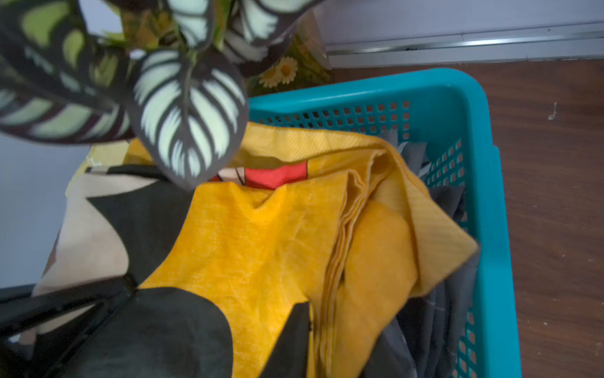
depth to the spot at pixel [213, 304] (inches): 5.9
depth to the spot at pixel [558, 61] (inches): 9.1
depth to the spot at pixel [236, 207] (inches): 5.9
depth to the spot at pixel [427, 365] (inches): 6.6
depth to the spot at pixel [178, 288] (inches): 6.2
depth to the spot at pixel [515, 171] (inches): 8.8
